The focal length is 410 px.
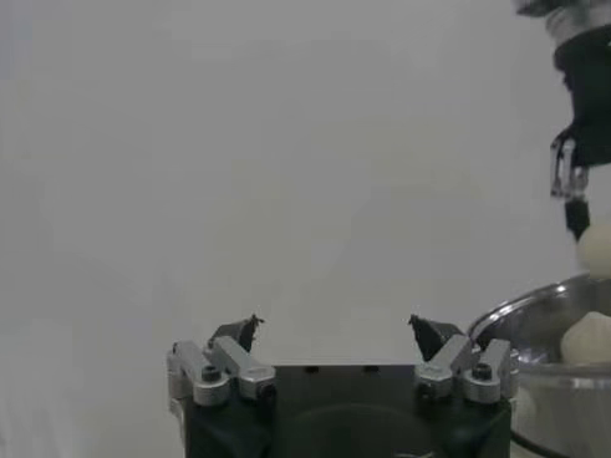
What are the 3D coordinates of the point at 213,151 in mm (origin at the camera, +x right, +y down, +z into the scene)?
(-139, -118, 623)

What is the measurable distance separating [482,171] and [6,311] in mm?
756

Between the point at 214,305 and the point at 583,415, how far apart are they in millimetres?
485

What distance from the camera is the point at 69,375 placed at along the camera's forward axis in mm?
616

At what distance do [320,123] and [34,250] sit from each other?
1.530 feet

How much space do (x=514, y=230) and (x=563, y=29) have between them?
14.33 inches

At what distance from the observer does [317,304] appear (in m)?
0.636

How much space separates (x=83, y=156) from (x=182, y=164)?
14.2 centimetres

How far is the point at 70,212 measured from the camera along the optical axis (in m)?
0.608

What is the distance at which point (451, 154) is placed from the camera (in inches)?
25.56

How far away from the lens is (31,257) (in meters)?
0.605

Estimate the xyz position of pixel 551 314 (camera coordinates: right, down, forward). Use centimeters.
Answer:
(29.0, 10.0, 47.2)

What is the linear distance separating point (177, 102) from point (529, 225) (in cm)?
58.5

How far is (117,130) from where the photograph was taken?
2.002 ft

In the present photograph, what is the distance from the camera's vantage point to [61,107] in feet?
1.975

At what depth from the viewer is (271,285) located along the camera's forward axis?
632mm

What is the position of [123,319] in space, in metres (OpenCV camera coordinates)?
(-0.274, 0.136, 0.620)

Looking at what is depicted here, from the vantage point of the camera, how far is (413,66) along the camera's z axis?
648 mm
